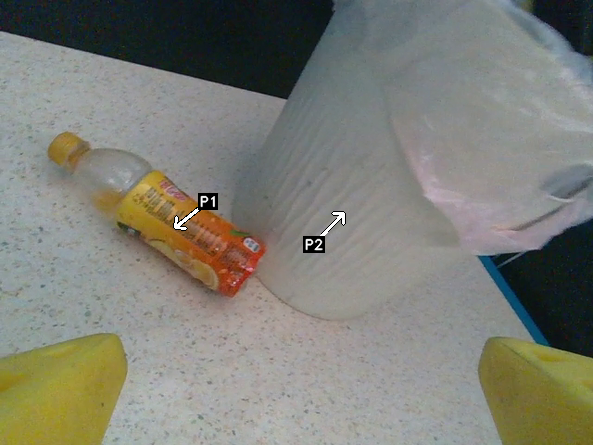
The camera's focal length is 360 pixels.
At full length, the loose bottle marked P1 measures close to 202 millimetres.
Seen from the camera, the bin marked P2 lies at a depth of 284 millimetres.
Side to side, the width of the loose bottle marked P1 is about 54 millimetres.
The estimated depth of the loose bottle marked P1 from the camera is 302 millimetres.
